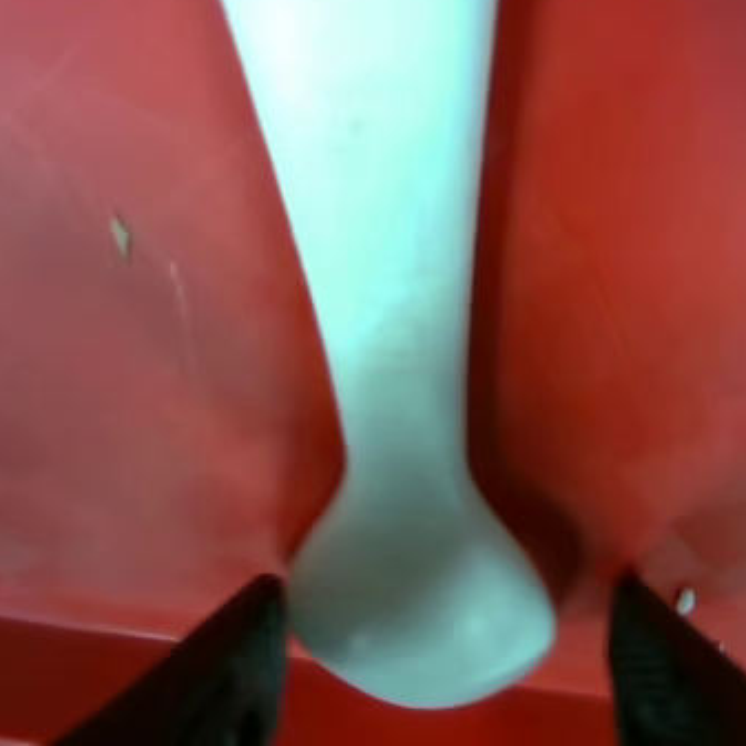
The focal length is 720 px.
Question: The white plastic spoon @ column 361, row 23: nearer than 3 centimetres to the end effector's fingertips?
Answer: no

